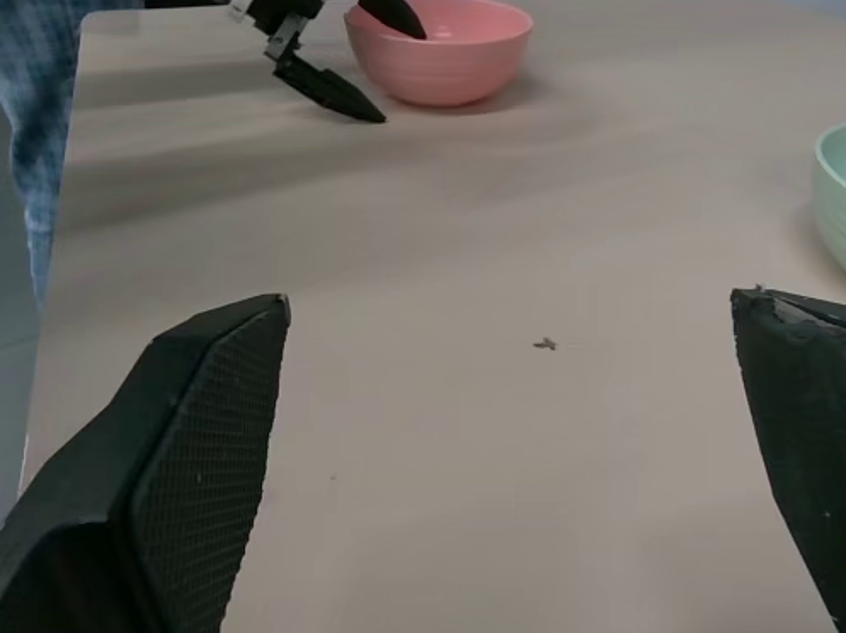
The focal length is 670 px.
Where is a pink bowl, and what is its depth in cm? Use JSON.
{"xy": [468, 58], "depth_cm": 42.0}
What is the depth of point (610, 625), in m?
0.149
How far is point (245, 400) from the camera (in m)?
0.082
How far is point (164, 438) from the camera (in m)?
0.063
